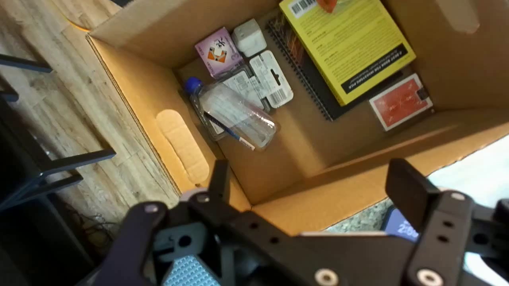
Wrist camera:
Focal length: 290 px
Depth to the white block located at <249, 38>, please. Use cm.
49.4 cm

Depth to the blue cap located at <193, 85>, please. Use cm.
49.7 cm

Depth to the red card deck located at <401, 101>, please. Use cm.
51.9 cm

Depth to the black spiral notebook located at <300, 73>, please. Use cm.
53.8 cm

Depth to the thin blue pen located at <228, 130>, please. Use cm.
54.0 cm

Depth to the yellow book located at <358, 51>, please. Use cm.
49.5 cm

